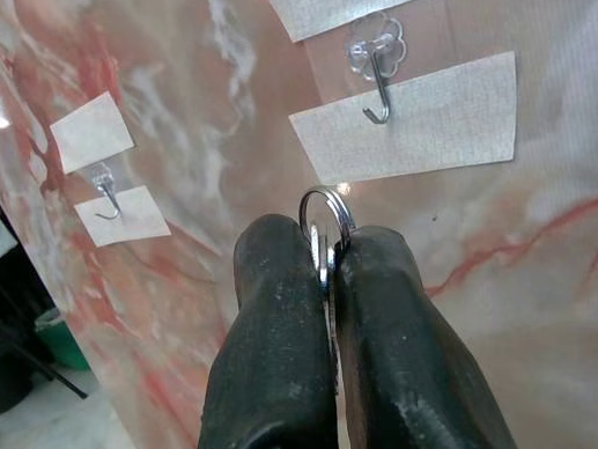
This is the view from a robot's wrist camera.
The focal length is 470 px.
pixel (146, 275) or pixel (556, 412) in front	pixel (556, 412)
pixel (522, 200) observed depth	6 inches
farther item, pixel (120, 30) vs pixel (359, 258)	pixel (120, 30)
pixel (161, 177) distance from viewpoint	11 inches
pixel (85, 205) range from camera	13 inches
